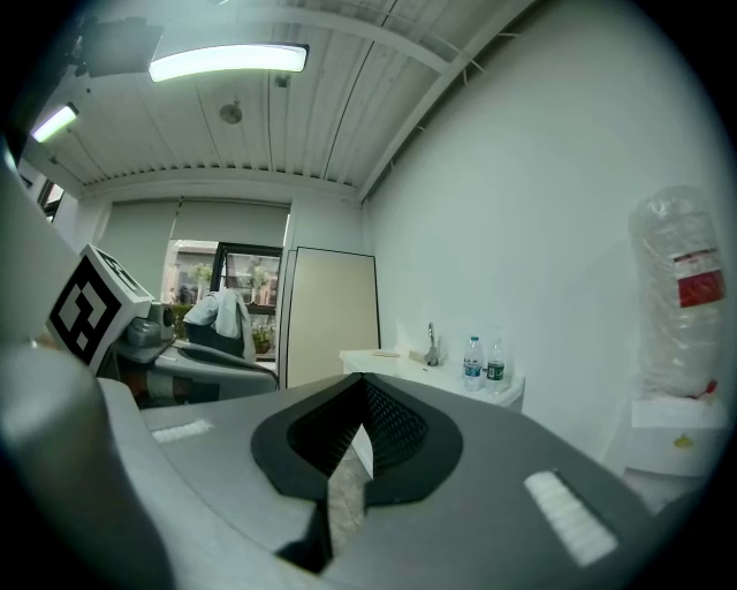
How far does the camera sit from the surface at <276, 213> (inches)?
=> 92 inches.
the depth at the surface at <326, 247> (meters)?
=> 2.26 meters.
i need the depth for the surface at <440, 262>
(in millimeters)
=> 1108 millimeters.
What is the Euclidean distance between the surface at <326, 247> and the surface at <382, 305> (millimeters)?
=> 1123 millimeters.
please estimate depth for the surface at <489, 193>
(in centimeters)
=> 74 centimeters.
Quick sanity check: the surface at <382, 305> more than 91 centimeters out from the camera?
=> Yes.
